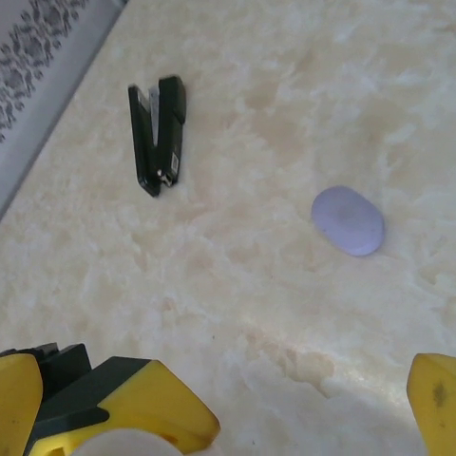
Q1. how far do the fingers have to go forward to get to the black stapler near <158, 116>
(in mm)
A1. Around 379 millimeters to go.

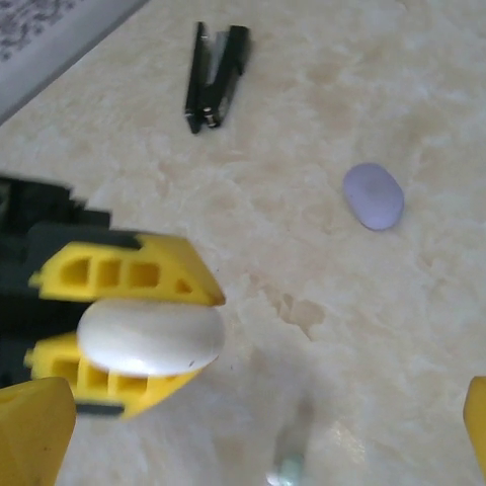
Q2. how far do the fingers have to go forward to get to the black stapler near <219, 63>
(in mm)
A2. Around 433 millimeters to go.

